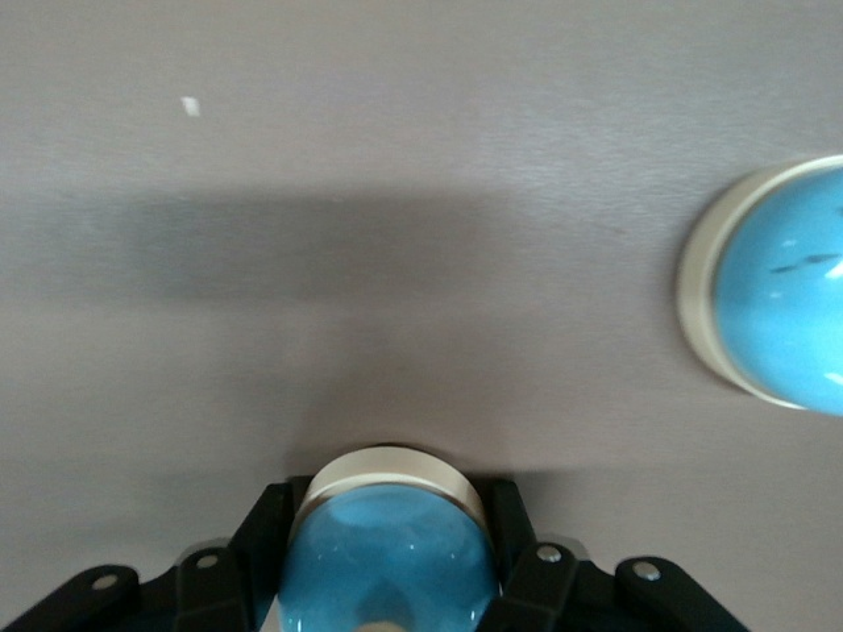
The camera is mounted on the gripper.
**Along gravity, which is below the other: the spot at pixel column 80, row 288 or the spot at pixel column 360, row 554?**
the spot at pixel column 80, row 288

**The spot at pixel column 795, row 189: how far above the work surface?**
0.7 inches

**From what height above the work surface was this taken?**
5.5 inches

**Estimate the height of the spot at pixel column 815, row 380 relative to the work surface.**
1.1 inches

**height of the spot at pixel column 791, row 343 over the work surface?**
1.1 inches

